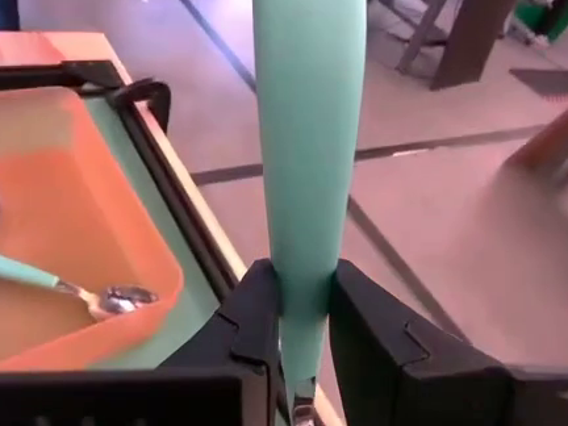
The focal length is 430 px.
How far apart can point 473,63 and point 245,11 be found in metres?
1.69

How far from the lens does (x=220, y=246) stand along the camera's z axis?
0.40m

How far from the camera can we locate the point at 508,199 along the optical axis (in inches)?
89.63

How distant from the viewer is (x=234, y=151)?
6.192 ft

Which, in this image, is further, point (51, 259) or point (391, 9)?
point (391, 9)

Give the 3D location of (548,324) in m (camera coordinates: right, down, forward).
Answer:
(1.042, 0.438, 1.710)

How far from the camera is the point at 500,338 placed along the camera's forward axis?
1588 mm

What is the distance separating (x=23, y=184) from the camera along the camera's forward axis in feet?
1.29

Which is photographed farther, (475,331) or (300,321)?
(475,331)

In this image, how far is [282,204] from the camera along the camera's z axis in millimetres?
89

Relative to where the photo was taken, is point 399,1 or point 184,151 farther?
point 399,1

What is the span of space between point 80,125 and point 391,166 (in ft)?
6.25

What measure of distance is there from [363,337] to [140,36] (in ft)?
8.69

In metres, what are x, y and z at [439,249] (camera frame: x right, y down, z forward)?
(0.659, 0.153, 1.839)

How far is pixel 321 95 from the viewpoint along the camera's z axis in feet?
0.25

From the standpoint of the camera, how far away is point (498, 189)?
231.1 centimetres

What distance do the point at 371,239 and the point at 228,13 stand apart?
2059 mm
